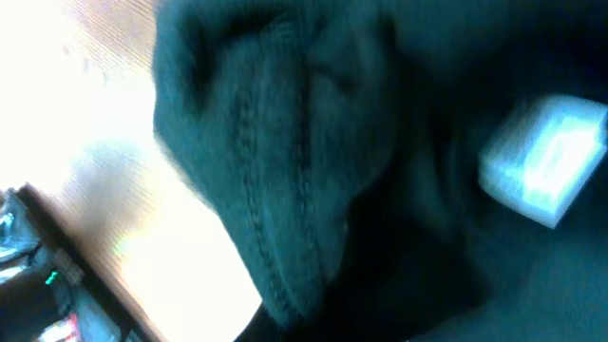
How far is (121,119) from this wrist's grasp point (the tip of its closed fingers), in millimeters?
245

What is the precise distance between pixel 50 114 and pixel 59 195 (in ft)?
0.302

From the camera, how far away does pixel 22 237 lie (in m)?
0.348

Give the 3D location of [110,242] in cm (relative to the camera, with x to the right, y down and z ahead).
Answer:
(-19.5, 7.5, 31.3)

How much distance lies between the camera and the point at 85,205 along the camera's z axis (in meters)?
0.324

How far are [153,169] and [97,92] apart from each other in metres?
0.095

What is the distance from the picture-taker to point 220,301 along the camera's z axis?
24.5cm

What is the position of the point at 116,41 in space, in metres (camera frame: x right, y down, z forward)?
(-0.152, -0.106, 0.251)

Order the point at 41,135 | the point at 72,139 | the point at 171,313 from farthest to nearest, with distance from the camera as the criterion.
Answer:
the point at 41,135 > the point at 72,139 > the point at 171,313

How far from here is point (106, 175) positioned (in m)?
0.294

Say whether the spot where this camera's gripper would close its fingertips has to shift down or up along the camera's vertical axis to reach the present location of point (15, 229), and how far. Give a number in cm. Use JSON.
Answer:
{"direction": "down", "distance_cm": 3.5}

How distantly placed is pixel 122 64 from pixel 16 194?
0.864 ft

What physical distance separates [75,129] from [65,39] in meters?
0.085

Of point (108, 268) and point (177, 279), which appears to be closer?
point (177, 279)

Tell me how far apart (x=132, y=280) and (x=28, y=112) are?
233 mm

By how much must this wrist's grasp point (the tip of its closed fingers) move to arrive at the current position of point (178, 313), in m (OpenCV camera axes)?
(-0.111, 0.096, 0.182)

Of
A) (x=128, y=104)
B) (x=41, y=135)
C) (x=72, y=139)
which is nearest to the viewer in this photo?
(x=128, y=104)

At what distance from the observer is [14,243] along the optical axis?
357 mm

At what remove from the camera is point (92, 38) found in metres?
0.266

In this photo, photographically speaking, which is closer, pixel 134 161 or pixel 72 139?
pixel 134 161

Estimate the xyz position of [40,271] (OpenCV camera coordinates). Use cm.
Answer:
(-26.5, 10.3, 31.0)

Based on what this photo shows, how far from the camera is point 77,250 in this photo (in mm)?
351

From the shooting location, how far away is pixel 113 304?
314 millimetres

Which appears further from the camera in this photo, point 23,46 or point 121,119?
point 23,46

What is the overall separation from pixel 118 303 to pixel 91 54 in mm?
246

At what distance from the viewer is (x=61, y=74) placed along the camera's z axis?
0.301m
